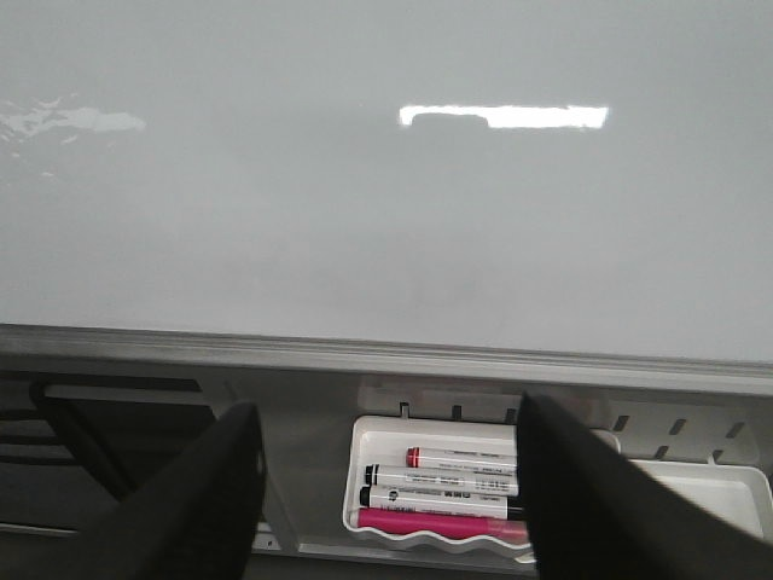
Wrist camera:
Question: would 500 millimetres of forward travel leave the gripper short of the marker at pixel column 377, row 474
Answer yes or no.
Answer: No

Question: In this camera frame, is the marker at pixel column 377, row 474 above or below where the gripper is pointing, i.e. should it move up or down?
Answer: Down

Question: How far do the fingertips need to slide left or right to match up with the marker at pixel column 377, row 474 in mm?
Answer: Left by 7 millimetres

